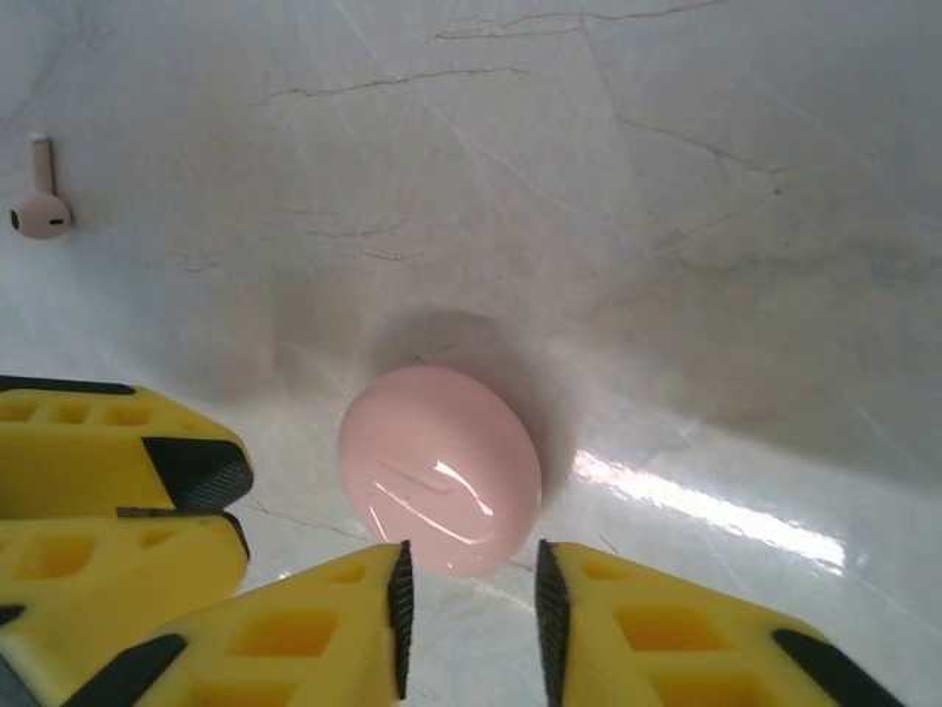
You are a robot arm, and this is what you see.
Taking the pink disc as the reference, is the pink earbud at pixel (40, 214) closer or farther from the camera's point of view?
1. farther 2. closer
1
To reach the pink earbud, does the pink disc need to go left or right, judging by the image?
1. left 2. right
1
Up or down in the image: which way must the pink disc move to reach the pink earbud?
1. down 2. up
2
